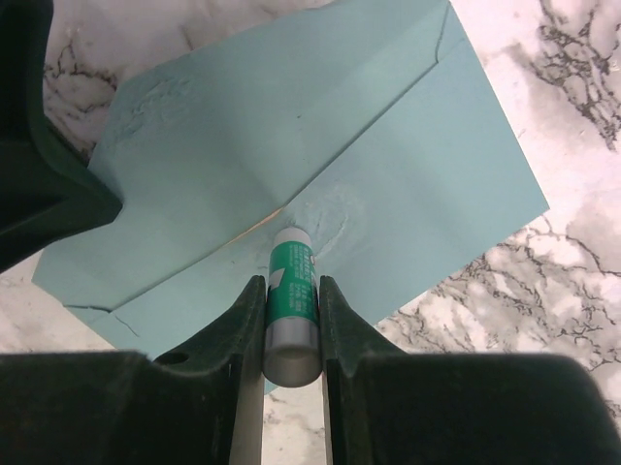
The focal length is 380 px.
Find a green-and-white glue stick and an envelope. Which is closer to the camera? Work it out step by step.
Green-and-white glue stick: at (292, 356), depth: about 11.3 cm
Envelope: at (345, 121), depth: about 16.3 cm
Depths: 11.3 < 16.3
Answer: green-and-white glue stick
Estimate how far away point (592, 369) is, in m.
0.234
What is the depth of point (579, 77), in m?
0.165
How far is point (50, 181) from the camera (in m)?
0.115
